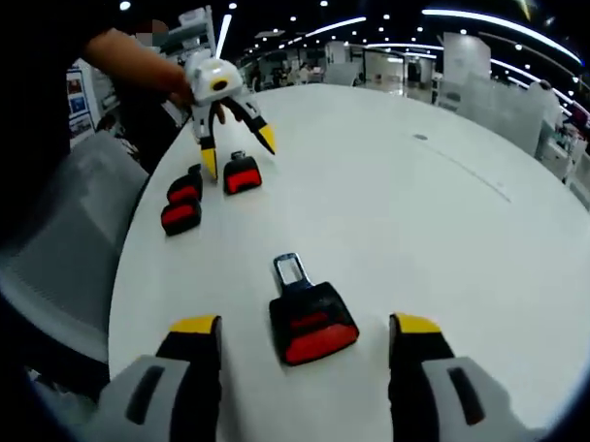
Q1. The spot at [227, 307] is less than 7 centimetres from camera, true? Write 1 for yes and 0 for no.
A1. 0

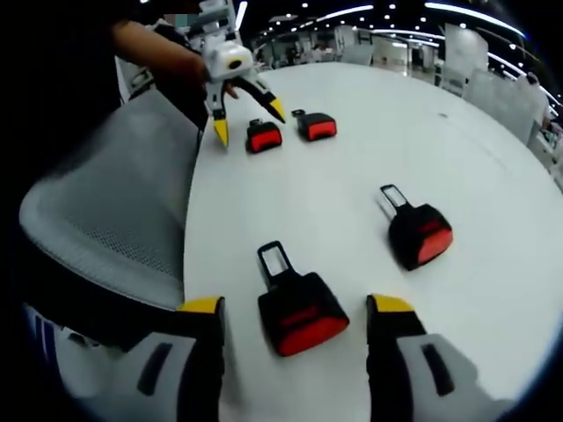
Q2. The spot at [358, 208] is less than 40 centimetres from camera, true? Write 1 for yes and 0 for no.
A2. 1

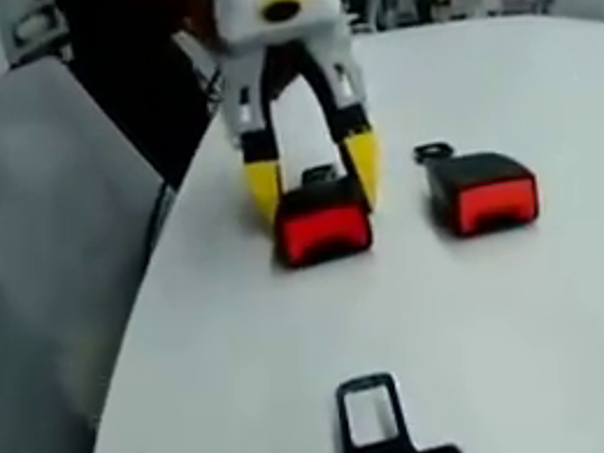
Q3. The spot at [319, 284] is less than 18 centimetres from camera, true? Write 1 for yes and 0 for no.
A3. 0

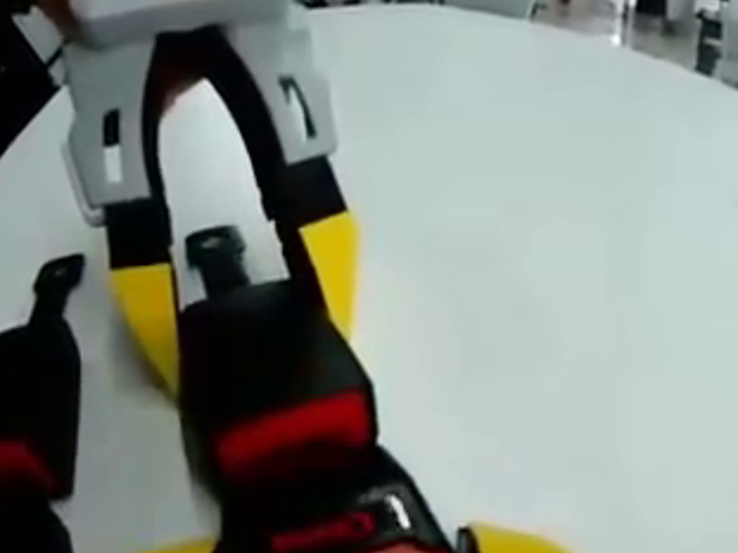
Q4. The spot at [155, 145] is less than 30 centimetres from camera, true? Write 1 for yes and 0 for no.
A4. 1

